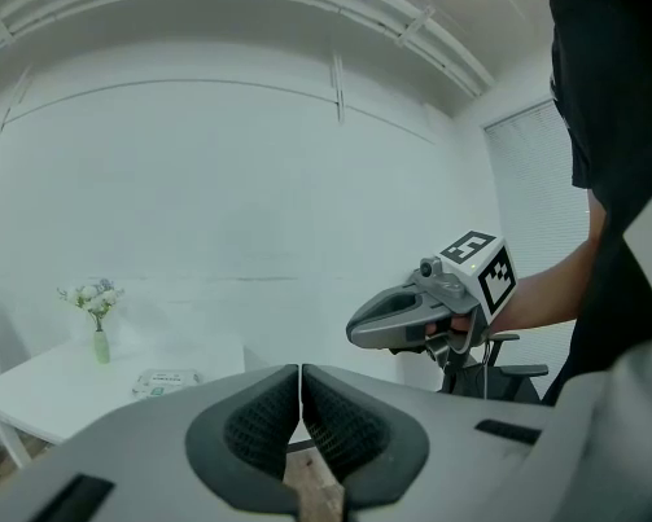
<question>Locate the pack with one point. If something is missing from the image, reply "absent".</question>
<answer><167, 382></answer>
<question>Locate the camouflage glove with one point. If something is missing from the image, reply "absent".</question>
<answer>absent</answer>
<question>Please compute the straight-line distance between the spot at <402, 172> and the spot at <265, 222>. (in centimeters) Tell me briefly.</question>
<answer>roughly 106.6 centimeters</answer>
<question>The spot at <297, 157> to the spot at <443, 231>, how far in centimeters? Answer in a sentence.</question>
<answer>My estimate is 129.4 centimeters.</answer>
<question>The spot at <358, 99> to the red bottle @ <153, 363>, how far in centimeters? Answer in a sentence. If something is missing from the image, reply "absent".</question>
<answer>absent</answer>
